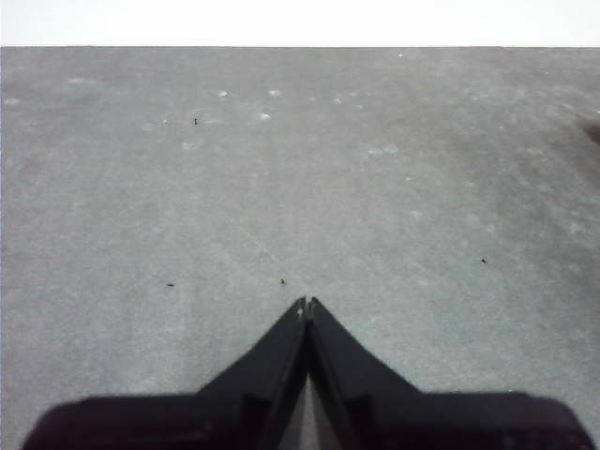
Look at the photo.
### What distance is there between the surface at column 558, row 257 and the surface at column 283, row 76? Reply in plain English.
Approximately 421 millimetres.

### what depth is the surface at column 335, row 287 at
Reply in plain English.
Depth: 285 millimetres.

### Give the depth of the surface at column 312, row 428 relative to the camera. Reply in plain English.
Depth: 214 millimetres.

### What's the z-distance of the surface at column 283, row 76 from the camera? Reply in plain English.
Approximately 594 millimetres.

